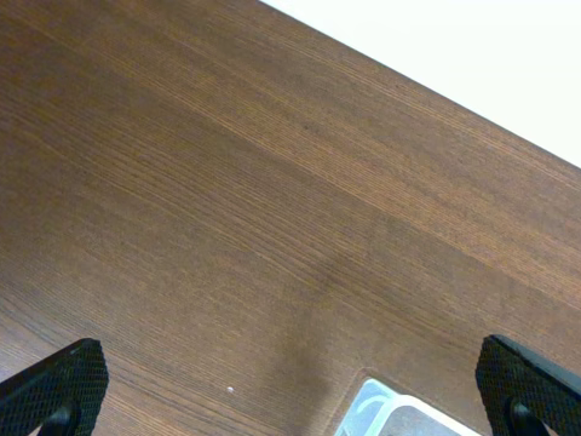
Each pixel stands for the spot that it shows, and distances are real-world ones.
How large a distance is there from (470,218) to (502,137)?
0.104m

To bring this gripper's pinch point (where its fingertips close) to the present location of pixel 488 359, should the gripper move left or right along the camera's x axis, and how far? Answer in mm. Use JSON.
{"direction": "right", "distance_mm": 46}

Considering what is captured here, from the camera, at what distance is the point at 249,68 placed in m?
0.430

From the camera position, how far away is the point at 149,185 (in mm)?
404

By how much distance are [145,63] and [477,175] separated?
0.381 m

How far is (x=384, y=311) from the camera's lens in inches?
15.76

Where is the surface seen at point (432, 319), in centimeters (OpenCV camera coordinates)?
(14.7, 10.4, 40.2)

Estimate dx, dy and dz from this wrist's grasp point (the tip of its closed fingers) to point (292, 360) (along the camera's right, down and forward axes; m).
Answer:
(0.002, 0.106, 0.292)

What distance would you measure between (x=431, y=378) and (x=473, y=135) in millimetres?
267

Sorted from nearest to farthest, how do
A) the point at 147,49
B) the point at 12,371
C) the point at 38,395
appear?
the point at 38,395, the point at 12,371, the point at 147,49

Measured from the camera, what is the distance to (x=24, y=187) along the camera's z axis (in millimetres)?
395

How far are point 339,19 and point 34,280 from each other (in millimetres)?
418

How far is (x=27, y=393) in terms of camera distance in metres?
0.069

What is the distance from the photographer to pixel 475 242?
0.418 meters

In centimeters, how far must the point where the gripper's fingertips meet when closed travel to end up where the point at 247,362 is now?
31.1

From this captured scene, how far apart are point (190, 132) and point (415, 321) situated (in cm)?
30.5

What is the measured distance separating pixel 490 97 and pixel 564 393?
0.441 metres

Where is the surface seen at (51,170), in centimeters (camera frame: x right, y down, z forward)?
(-24.2, -4.9, 39.9)

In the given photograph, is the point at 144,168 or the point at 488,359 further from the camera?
the point at 144,168

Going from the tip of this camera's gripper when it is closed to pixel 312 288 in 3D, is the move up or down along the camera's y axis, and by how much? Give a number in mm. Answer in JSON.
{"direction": "down", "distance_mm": 38}

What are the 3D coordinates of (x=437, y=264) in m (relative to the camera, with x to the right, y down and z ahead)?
(0.155, 0.049, 0.412)

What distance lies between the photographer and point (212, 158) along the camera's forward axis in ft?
1.353

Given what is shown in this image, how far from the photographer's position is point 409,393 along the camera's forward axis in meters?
0.390

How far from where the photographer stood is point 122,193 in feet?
1.315

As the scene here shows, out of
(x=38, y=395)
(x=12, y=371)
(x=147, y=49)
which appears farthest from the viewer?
(x=147, y=49)

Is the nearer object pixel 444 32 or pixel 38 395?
pixel 38 395
